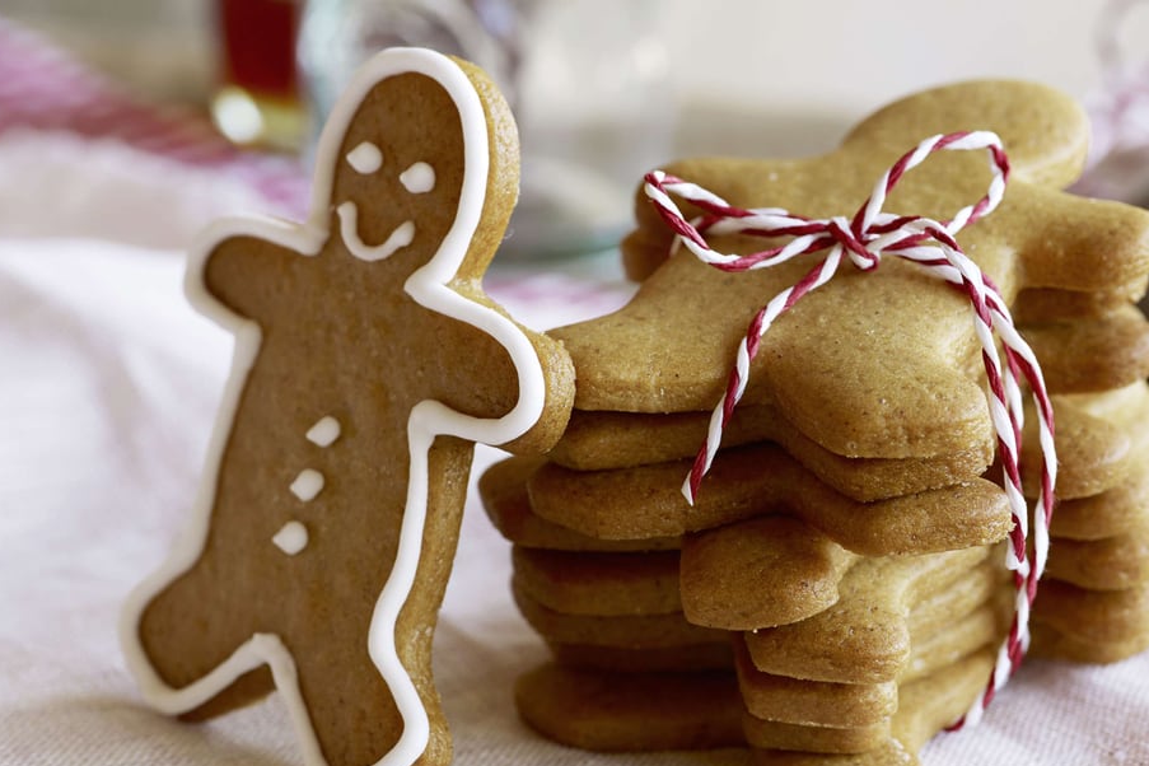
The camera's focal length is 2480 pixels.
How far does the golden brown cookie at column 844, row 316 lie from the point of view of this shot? 32cm
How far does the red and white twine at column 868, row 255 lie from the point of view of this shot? 33cm
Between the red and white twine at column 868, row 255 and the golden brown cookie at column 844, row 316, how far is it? 1cm
